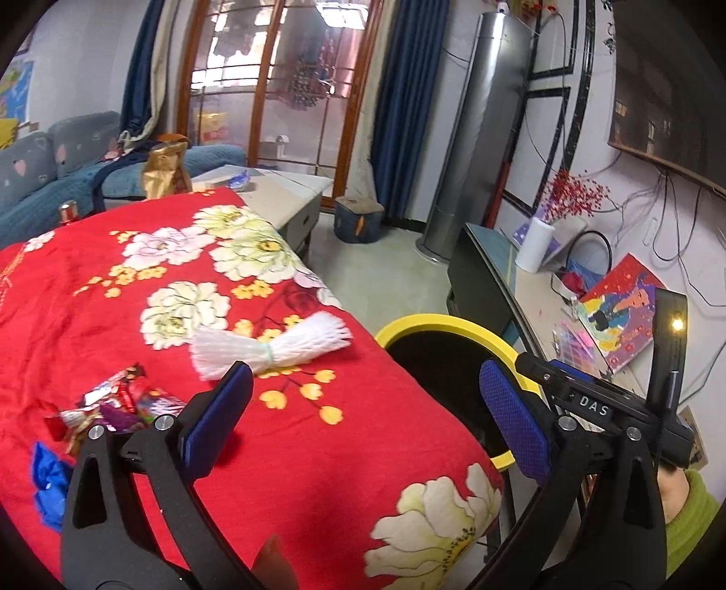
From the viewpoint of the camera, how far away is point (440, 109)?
164.2 cm

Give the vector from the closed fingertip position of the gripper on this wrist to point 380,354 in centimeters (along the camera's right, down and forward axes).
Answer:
(1.9, 3.3, 15.2)

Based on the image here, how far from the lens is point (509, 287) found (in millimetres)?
778

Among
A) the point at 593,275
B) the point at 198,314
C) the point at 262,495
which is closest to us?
the point at 262,495

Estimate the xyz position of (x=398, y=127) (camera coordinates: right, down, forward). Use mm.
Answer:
(235, -1065, 1620)

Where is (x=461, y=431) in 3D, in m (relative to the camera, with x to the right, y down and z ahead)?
(0.089, 0.128, 0.216)

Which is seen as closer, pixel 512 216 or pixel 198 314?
pixel 198 314

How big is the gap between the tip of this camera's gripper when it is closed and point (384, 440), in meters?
0.107

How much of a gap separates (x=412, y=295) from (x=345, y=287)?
35.5 cm

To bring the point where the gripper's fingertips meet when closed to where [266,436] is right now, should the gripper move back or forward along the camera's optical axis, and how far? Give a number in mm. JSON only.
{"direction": "forward", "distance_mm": 50}

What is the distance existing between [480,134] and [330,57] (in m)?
1.388

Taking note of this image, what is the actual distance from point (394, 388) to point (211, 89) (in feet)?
9.056

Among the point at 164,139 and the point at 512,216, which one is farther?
the point at 164,139

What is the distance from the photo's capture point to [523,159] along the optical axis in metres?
1.377

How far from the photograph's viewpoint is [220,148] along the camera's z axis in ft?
5.495

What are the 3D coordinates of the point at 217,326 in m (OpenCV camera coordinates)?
(-0.152, 0.039, 0.265)

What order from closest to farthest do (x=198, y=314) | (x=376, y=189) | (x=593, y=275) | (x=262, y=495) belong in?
(x=262, y=495) < (x=198, y=314) < (x=593, y=275) < (x=376, y=189)

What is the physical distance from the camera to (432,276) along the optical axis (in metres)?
1.662

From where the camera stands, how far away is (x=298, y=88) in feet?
5.975

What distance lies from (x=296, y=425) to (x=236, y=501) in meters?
0.079

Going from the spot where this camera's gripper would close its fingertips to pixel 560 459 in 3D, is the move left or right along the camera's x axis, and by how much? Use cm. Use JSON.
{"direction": "right", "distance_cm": 5.3}

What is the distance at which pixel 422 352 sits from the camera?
1.490ft

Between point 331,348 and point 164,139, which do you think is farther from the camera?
point 164,139

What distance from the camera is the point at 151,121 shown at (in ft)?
4.946

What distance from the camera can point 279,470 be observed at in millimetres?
161

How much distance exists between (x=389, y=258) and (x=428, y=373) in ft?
4.285

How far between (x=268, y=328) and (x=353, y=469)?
16.4 cm
